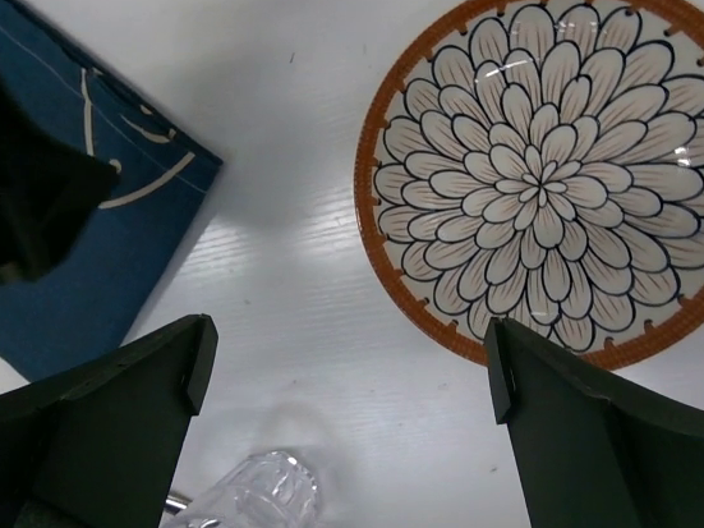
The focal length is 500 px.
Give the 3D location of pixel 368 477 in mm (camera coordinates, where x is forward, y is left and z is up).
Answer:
(338, -11, -144)

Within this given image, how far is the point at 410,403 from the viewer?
32.3 cm

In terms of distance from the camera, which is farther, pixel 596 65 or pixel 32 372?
pixel 32 372

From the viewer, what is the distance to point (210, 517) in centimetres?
36.5

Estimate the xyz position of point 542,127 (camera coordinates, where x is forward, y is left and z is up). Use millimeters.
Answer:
(275, -106, 76)

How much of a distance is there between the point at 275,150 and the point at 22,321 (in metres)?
0.241

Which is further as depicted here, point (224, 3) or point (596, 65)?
point (224, 3)

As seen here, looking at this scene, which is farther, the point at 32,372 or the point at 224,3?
the point at 32,372

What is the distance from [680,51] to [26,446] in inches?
11.67

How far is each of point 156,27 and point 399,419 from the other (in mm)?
303

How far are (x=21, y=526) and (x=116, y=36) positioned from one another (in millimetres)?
344

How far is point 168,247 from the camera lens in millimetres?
346

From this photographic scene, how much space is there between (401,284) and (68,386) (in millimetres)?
205

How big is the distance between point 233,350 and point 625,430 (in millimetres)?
304

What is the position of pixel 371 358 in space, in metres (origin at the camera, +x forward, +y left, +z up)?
(0.325, -0.013, -0.061)

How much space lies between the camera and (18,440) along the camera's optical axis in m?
0.073

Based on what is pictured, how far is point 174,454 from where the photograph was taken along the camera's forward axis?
12.9 centimetres

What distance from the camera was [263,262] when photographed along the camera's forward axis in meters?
0.334

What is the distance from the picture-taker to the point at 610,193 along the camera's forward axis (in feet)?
0.890

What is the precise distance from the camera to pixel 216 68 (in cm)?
32.5

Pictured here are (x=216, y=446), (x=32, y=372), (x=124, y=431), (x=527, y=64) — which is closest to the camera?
(x=124, y=431)

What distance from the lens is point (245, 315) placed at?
1.124 feet

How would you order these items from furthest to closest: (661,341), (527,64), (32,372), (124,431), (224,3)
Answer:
(32,372)
(224,3)
(527,64)
(661,341)
(124,431)
